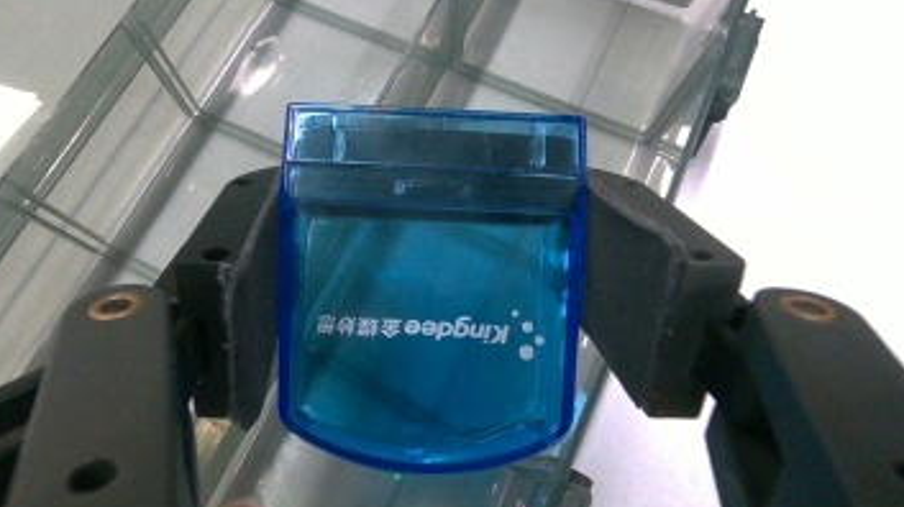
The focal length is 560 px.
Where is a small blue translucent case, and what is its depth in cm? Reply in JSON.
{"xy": [434, 201], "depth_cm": 8.5}
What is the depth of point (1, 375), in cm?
14.8
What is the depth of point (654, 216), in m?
0.078
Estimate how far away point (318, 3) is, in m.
0.181
